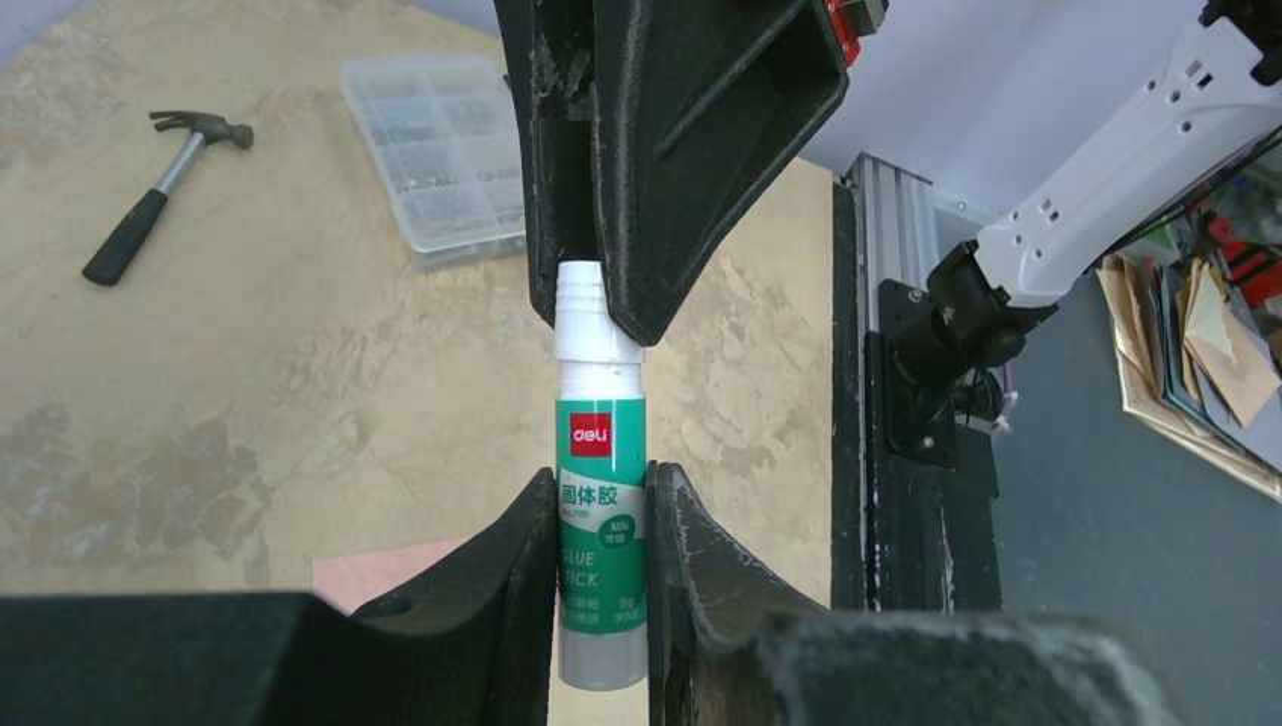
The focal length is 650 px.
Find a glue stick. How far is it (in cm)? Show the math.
Pixel: (599, 354)
Opposite edges: (558, 476), (644, 475)
Size in pixels = sqrt((644 - 558)**2 + (476 - 475)**2) = 86 px
True size ~ 1.7 cm
Depth = focal length * true size / size in pixels = 650 * 1.7 / 86 = 12.8 cm
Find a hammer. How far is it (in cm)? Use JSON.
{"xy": [210, 129], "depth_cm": 50.1}
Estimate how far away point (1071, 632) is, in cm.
3.5
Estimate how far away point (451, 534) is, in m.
0.417
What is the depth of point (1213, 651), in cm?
55.6
